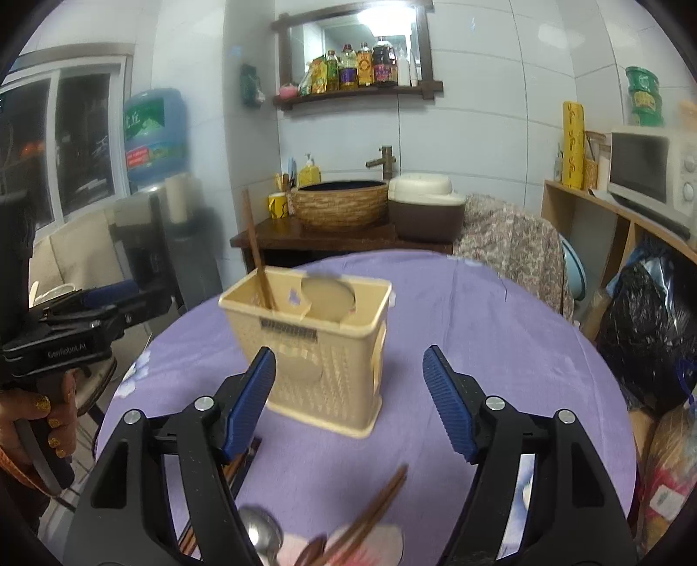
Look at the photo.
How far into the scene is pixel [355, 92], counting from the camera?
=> 92.1 cm
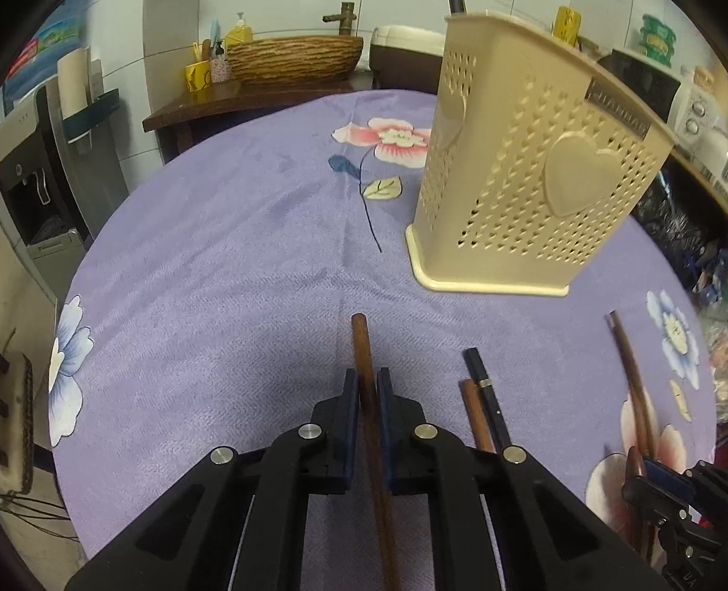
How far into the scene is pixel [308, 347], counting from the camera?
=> 14.2 cm
